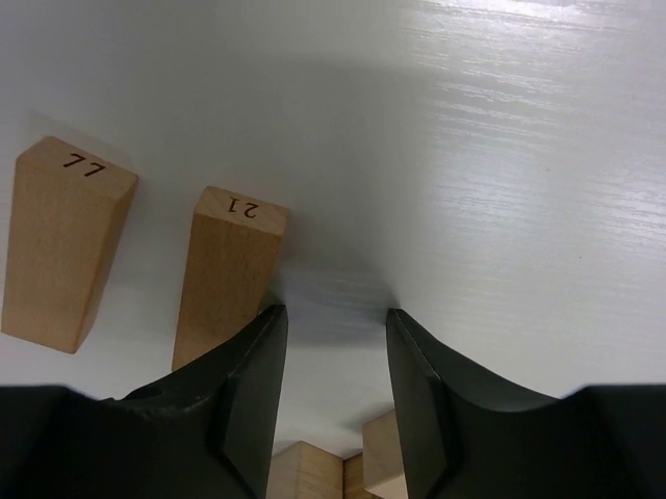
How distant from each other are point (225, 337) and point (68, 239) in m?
0.055

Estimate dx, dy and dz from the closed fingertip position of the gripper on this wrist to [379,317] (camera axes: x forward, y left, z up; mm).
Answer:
(3, -17, -2)

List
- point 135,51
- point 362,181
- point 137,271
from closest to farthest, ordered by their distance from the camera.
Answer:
point 135,51, point 362,181, point 137,271

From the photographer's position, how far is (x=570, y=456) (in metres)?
0.035

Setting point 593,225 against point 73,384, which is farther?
point 73,384

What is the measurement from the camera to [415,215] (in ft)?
0.407

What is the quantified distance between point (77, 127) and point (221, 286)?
0.057m

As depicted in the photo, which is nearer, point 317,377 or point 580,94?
point 580,94

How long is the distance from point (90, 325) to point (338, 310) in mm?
90

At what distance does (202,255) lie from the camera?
0.116m

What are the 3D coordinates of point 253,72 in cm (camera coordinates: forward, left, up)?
(9.9, 2.1, 4.4)

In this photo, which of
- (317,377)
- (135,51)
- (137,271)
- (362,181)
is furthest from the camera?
(317,377)

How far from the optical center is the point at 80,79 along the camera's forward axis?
100 mm

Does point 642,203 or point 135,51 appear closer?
point 135,51

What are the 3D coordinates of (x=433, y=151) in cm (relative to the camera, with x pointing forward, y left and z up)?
(11.1, -2.5, 2.8)

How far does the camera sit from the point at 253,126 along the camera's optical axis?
0.107 meters

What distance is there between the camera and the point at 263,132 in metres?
0.108

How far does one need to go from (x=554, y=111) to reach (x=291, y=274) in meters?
0.090

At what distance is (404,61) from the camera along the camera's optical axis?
97 mm

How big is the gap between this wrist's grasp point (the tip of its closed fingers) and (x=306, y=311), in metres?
0.010

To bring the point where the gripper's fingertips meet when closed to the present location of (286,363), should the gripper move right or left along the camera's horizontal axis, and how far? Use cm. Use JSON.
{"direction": "left", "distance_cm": 1.9}

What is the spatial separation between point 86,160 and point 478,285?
12.6 cm

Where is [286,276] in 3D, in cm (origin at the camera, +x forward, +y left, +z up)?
(13.9, 1.8, -0.7)

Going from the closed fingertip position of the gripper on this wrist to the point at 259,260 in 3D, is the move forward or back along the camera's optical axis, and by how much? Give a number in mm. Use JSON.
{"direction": "back", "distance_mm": 31}

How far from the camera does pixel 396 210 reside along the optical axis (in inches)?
4.84

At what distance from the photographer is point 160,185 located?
0.387 ft

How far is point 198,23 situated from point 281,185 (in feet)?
0.145
